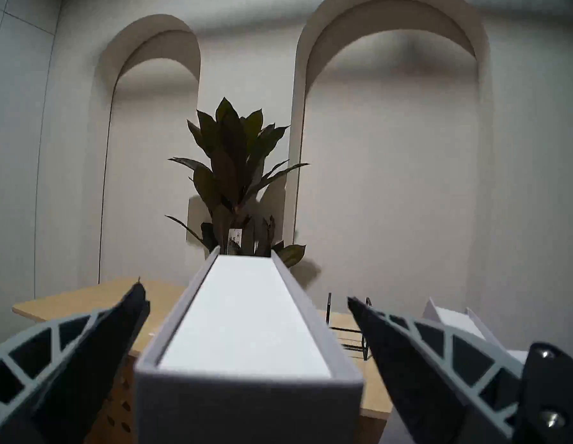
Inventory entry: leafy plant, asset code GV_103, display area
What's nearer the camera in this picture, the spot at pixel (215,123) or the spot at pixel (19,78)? That would be the spot at pixel (215,123).
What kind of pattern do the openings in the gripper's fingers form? A lattice of triangular gaps
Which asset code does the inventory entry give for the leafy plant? GV_103
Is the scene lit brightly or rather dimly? Rather dimly
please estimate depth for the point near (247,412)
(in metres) I'd say 0.065 metres.
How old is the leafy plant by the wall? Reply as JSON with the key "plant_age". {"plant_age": "cannot tell from the photo"}
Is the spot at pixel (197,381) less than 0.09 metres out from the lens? Yes.
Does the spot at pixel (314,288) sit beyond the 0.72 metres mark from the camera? Yes.
